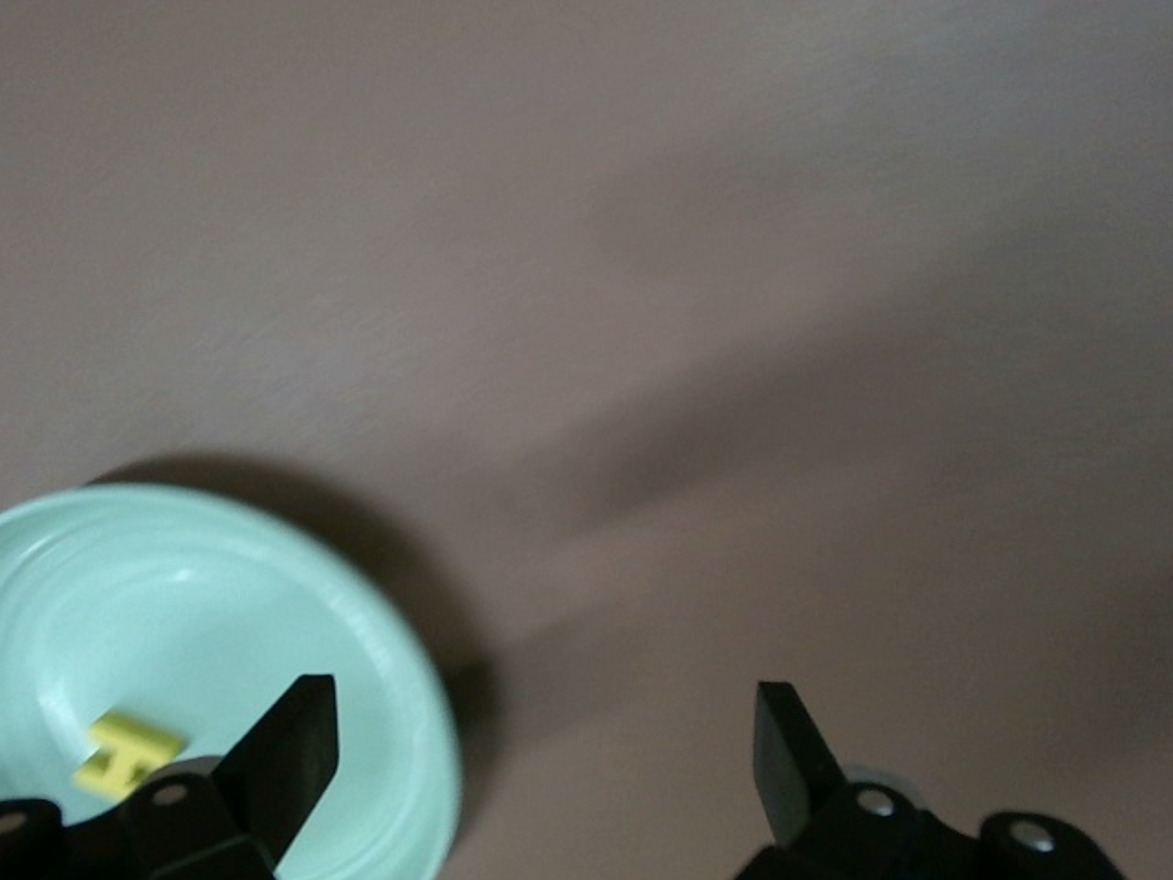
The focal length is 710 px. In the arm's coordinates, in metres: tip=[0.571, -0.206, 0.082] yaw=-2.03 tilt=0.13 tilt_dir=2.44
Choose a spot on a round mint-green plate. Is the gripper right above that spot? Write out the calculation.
Round mint-green plate: at (169, 605)
Where the gripper would land: (570, 573)
Gap right in the image ≈ -0.142 m
Gap up in the image ≈ -0.008 m
Image right, in the arm's axes = (cos(yaw), sin(yaw)) = (cos(-2.03), sin(-2.03)) = (-0.443, -0.896)
Image up, in the arm's axes = (-sin(yaw), cos(yaw)) = (0.896, -0.443)
Move = gap right * image right + gap up * image up = -0.142 * (-0.443, -0.896) + (-0.008) * (0.896, -0.443) = (0.056, 0.131) m
Target = tip + move = (0.571, -0.206) + (0.056, 0.131) = (0.627, -0.075) m
Distance to move = sqrt(0.056^2 + 0.131^2) = 0.142 m
Lined up (within 0.02 m)? 0.142 >= 0.02, so no
